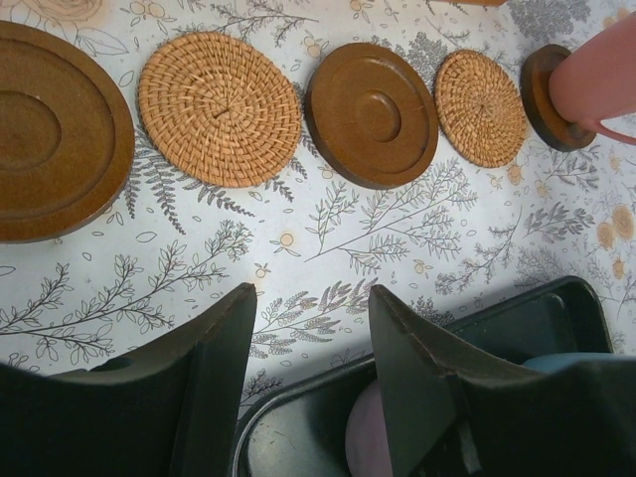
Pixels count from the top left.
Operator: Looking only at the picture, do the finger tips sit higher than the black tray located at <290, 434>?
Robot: Yes
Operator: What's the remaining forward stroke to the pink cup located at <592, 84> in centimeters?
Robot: 24.2cm
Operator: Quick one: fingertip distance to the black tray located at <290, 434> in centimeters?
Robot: 12.7cm
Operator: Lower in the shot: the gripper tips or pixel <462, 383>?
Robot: Pixel <462, 383>
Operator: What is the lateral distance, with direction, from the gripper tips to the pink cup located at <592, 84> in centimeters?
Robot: Right: 24.4cm
